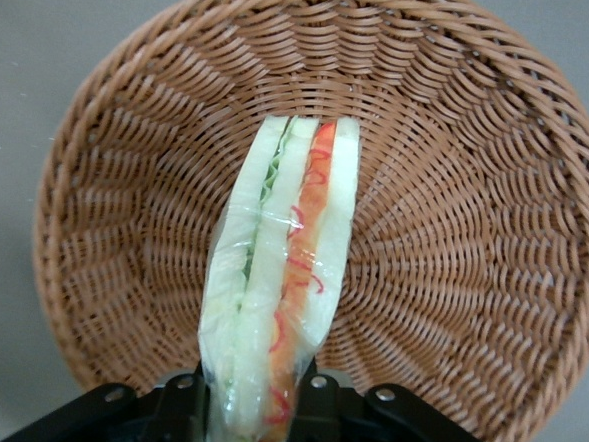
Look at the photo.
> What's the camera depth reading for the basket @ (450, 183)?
About 222mm.
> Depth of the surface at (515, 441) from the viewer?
About 209mm.
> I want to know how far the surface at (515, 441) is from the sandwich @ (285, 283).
About 171mm.
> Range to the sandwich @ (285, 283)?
About 143mm.
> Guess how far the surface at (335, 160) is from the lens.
About 167mm.
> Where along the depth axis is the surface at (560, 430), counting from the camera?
About 272mm.
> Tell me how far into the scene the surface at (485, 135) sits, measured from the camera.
About 205mm.
